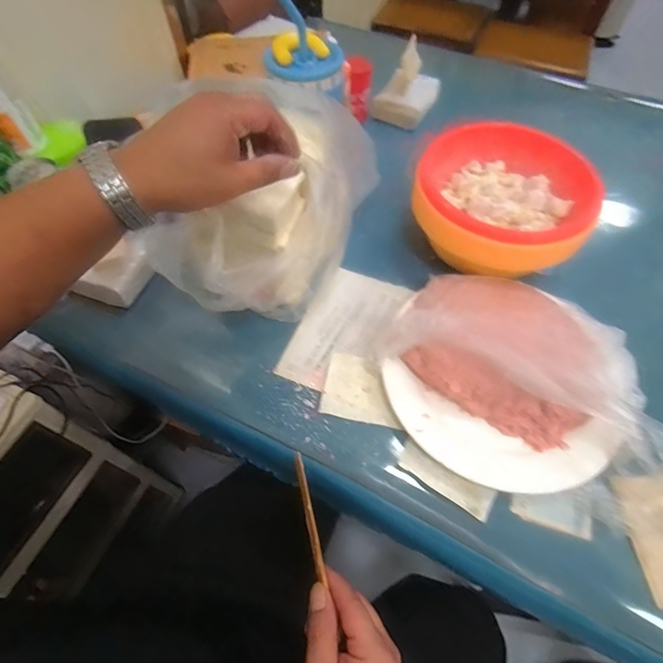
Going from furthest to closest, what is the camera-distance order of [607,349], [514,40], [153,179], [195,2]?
[514,40]
[195,2]
[607,349]
[153,179]

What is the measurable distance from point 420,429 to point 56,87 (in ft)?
2.88

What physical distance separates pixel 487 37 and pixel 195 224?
182.1 centimetres

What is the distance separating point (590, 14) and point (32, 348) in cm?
233.2

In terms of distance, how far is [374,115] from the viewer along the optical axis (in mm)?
686

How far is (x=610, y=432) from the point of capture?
0.38 m

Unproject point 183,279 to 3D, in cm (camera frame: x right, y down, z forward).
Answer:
(-15.4, -5.4, 42.2)

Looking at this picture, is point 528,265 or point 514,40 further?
point 514,40

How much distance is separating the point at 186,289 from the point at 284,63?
1.026 feet

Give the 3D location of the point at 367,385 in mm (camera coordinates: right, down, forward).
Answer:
(39, 59, 444)

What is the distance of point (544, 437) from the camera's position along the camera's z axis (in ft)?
1.30

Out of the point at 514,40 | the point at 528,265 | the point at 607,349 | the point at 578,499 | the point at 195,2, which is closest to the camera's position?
the point at 578,499

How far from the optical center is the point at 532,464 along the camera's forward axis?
0.39m

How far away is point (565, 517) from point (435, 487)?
4.71 inches

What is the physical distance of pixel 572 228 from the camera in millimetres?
441

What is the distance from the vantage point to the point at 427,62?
73.2 centimetres

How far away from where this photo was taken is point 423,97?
27.16 inches

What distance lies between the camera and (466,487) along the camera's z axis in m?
0.39

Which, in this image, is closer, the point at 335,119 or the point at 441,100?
the point at 335,119

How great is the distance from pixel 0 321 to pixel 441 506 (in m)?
0.40

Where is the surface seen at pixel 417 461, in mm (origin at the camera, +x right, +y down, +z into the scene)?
(85, 128, 401)

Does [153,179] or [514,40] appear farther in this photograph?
[514,40]

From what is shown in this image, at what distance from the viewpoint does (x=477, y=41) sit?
5.321ft
